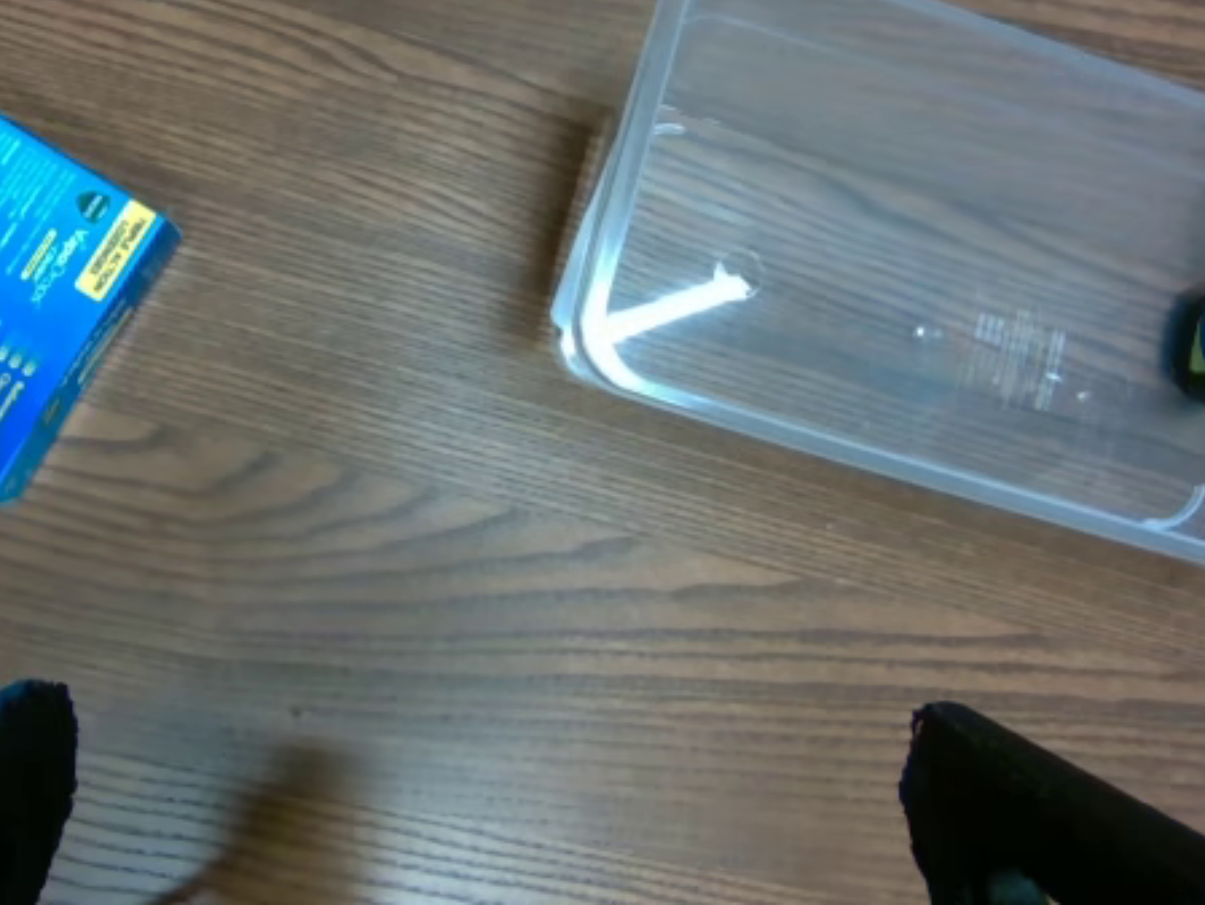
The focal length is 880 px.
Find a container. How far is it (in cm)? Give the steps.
Position in the image: (916, 208)
Endpoints: (934, 488), (1073, 50)
Span in the image = sqrt((1073 - 934)**2 + (488 - 50)**2) = 460 px
Physical span ~ 19.3 cm
Depth = focal length * physical span / span in the image = 880 * 19.3 / 460 = 36.9 cm
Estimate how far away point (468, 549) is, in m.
0.328
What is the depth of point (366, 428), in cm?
32.3
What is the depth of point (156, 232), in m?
0.289
